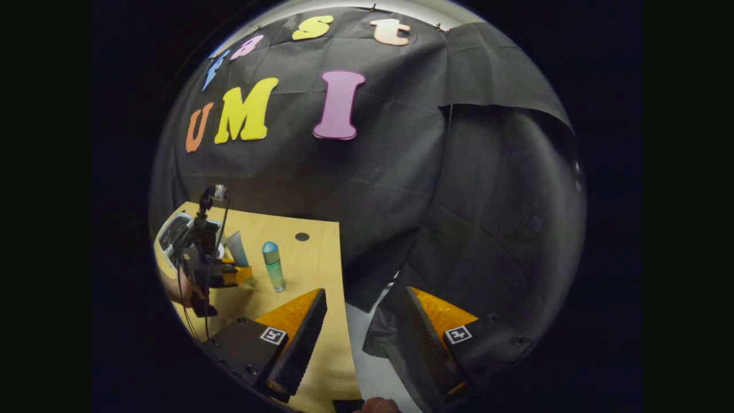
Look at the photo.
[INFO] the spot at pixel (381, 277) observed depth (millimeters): 1115
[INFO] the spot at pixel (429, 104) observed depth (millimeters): 643
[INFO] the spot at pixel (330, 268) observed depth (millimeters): 582
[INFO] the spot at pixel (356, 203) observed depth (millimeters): 841
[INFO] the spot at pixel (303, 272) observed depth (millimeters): 539
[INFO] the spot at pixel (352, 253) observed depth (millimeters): 982
